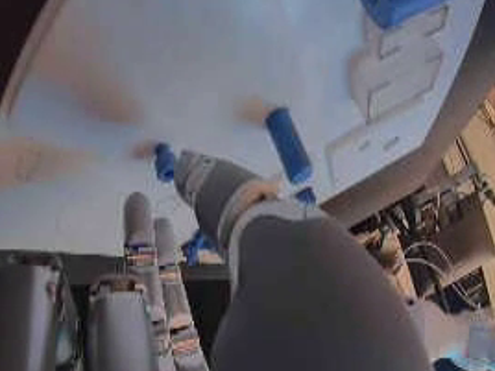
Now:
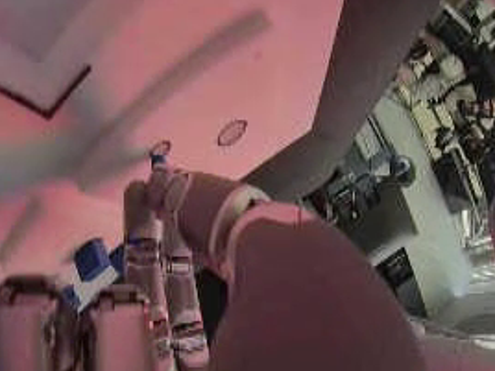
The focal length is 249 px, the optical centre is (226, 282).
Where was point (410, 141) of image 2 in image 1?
[494, 160]
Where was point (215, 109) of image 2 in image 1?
[390, 131]
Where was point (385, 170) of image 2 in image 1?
[468, 187]
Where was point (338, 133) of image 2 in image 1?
[436, 148]
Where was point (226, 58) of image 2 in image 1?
[403, 111]
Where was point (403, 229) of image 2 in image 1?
[482, 249]
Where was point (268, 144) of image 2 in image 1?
[398, 152]
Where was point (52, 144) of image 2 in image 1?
[337, 129]
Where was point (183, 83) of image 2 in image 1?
[388, 119]
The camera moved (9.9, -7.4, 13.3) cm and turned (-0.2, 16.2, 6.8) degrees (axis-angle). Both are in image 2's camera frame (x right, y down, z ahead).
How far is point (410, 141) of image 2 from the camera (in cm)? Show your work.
Match in image 1: (494, 160)
Lens distortion: too large to triangulate
Depth by eye: about 200.6 cm
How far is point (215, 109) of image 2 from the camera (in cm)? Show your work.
Match in image 1: (390, 131)
Lens distortion: too large to triangulate
Depth by eye: about 12.0 cm
